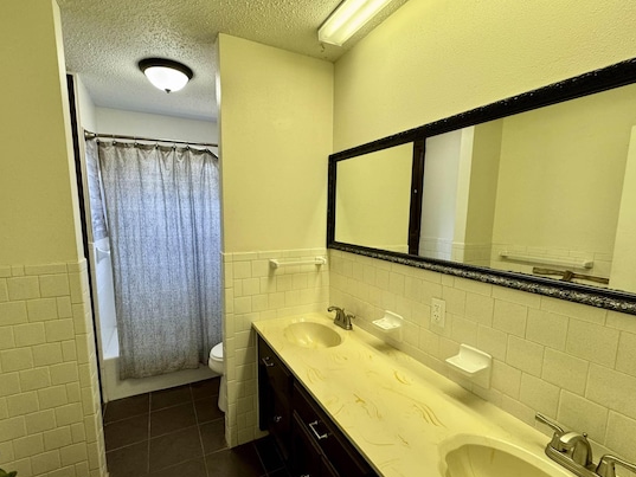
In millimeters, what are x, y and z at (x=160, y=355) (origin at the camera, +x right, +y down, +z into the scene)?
(-1316, 985, 2473)

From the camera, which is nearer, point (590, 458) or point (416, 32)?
point (590, 458)

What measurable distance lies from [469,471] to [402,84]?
1560 millimetres

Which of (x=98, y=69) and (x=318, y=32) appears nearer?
(x=318, y=32)

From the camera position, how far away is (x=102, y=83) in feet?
7.29

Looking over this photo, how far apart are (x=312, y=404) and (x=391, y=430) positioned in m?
0.37

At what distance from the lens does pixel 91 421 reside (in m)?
1.49

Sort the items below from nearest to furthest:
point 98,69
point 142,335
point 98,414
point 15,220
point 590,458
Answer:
point 590,458
point 15,220
point 98,414
point 98,69
point 142,335

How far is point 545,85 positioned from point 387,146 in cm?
72

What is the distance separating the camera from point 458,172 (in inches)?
51.1

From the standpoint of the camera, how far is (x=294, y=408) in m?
1.40

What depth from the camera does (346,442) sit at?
974mm

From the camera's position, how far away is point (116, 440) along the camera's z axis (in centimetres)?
189

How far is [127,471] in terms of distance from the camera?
5.46ft

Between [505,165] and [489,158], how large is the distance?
0.07m

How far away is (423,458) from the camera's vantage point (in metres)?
0.84

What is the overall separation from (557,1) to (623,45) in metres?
0.25

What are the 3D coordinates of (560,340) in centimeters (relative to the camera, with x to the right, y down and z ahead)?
(73, 31, 92)

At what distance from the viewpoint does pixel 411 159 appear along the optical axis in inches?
58.6

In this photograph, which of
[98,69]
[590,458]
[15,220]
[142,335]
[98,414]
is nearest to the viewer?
[590,458]

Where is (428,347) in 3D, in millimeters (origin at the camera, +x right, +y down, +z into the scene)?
(495, 495, 1359)

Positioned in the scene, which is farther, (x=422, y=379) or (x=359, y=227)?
(x=359, y=227)

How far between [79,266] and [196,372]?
1605mm
